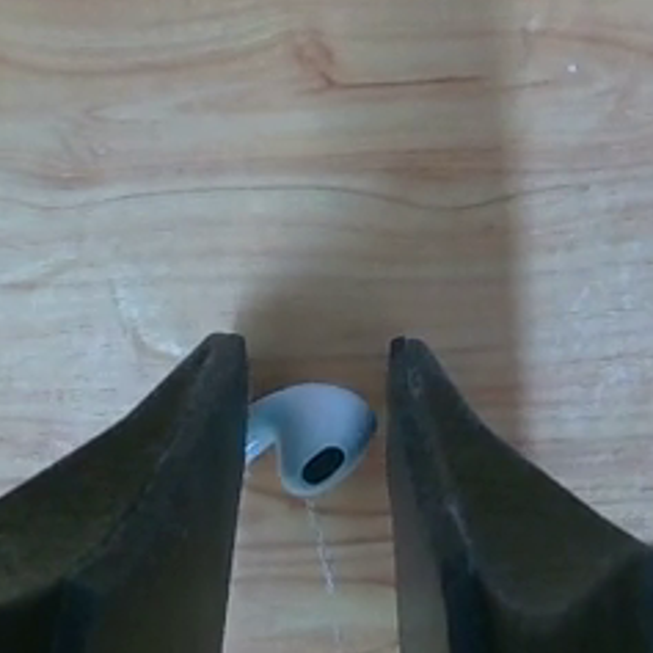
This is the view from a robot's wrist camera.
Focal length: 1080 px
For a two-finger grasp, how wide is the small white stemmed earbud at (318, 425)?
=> About 0.016 metres.
